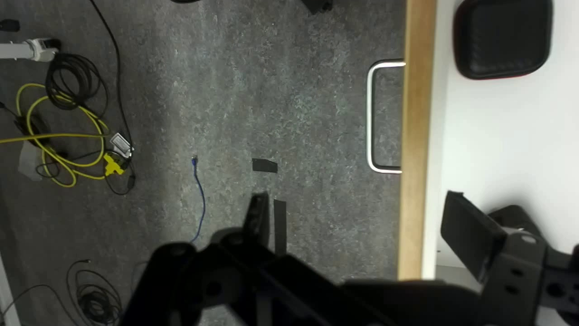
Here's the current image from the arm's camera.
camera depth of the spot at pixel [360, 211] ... 116.4 cm
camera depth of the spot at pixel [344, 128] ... 108.8 cm
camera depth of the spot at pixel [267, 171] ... 121.6 cm
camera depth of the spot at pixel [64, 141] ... 142.8 cm
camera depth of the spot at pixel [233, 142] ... 121.5 cm
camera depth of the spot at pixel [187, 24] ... 112.4 cm
